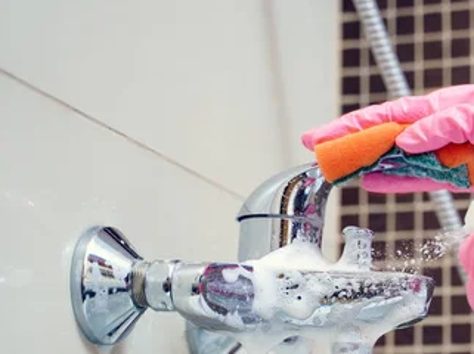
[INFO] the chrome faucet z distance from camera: 0.708 m
